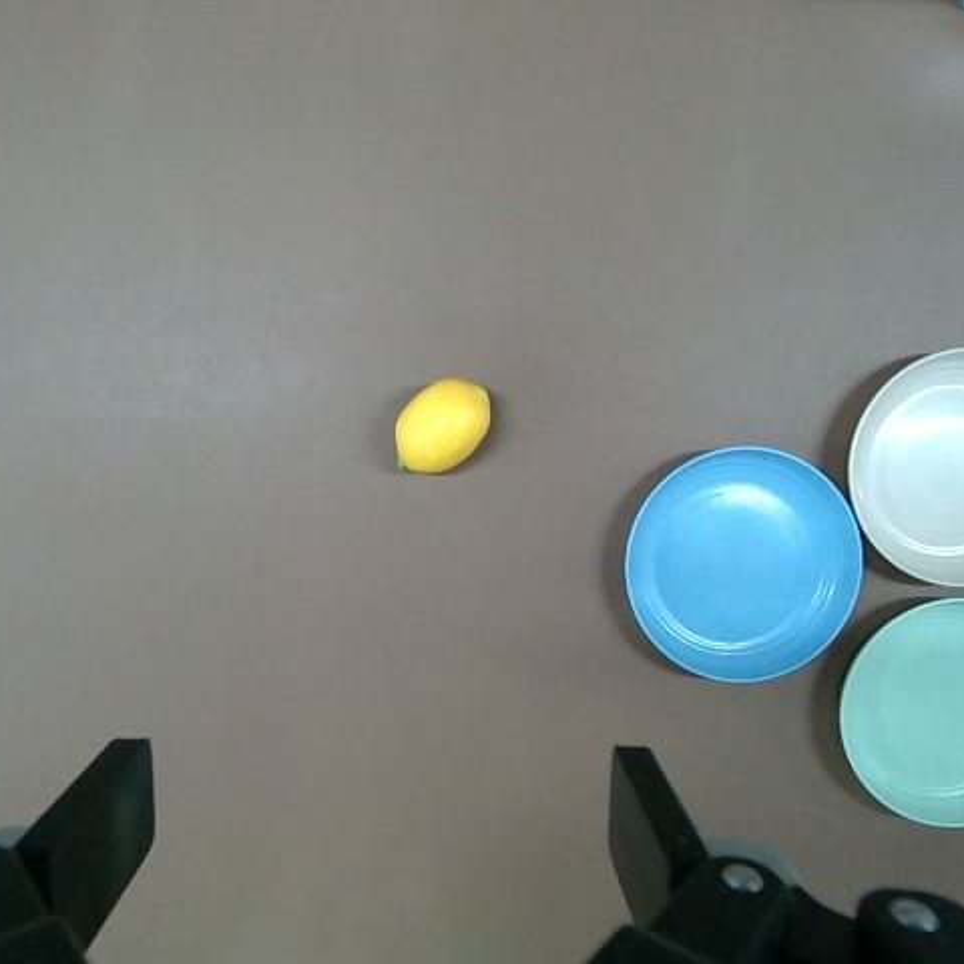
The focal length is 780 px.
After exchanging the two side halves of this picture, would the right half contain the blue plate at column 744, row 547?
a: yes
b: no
b
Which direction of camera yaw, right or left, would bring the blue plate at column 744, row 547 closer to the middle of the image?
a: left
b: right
b
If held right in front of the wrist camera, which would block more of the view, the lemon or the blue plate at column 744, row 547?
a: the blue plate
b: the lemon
a
